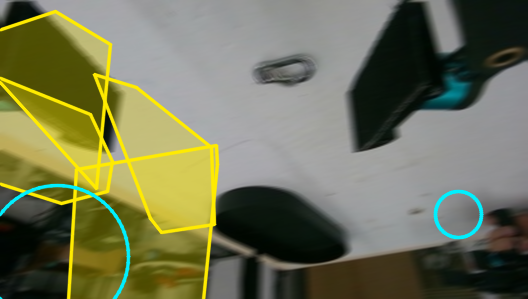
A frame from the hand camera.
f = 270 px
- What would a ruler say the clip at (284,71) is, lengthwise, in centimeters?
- 4.6 centimeters.
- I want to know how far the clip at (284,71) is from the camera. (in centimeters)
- 22.9 centimeters.
